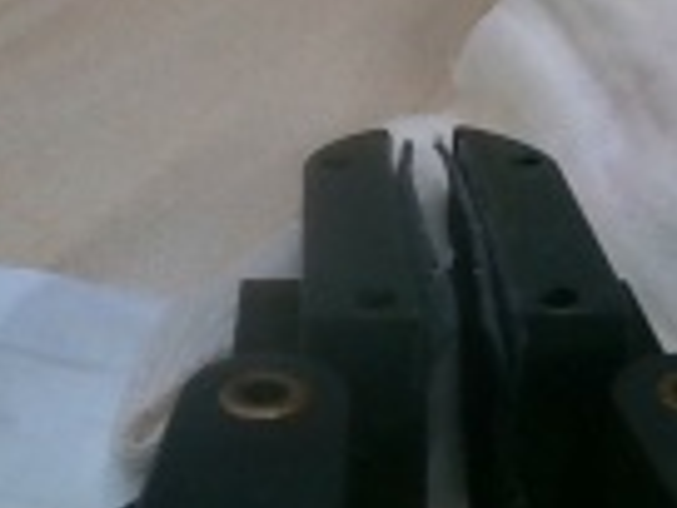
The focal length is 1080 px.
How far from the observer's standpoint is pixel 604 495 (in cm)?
7.3

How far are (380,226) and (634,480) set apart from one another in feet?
0.097

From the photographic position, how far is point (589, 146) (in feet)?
0.376

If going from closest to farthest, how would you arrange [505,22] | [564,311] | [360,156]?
[564,311] → [360,156] → [505,22]

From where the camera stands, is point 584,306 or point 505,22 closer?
point 584,306

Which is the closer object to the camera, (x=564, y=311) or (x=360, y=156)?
(x=564, y=311)

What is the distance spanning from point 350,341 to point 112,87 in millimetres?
60

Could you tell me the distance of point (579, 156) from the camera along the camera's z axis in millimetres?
114

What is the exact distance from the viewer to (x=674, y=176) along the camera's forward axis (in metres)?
0.111

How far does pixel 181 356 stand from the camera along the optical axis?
0.105 metres

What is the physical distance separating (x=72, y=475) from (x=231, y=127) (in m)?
0.046

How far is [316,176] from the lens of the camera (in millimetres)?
96

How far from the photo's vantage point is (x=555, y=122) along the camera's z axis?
0.381 ft

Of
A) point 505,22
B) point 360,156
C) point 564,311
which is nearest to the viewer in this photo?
point 564,311

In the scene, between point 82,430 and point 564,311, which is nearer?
point 564,311

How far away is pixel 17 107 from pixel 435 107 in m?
0.047

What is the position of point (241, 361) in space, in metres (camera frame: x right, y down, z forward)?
(-0.007, 0.007, 0.075)

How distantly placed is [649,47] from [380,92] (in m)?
0.032

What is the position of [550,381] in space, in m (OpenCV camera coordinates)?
(0.014, 0.009, 0.075)

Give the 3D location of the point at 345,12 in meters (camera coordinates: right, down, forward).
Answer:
(0.001, -0.031, 0.136)

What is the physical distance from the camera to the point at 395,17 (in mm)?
138

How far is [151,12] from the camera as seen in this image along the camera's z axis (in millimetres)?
129
